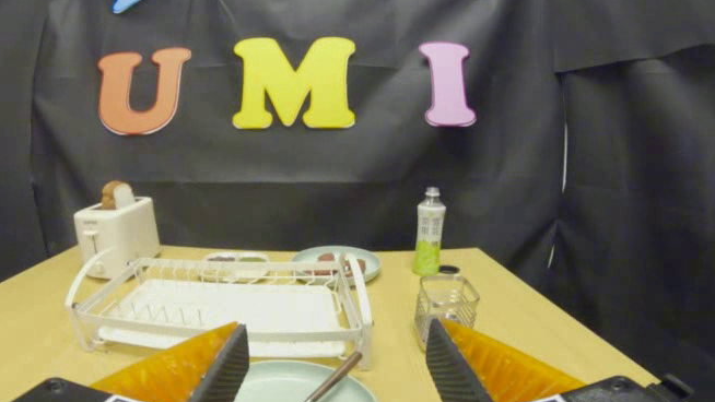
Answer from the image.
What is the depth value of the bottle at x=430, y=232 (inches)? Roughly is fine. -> 29 in.
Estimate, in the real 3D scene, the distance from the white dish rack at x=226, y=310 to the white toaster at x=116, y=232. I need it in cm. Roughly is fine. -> 30 cm.
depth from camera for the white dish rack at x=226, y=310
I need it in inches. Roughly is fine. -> 20 in.
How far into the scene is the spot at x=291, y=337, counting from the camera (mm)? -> 381 mm.
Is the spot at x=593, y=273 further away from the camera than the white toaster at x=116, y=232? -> Yes.
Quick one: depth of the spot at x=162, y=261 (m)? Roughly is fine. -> 0.58 m.
